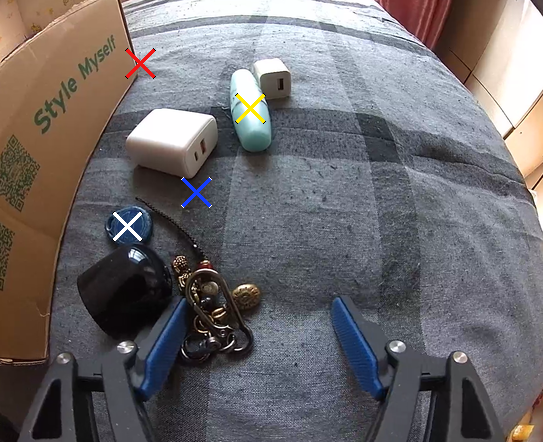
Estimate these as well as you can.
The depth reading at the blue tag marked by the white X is 4.7 inches.
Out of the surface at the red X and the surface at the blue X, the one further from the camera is the surface at the red X.
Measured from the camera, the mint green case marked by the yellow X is 5.6 inches away.
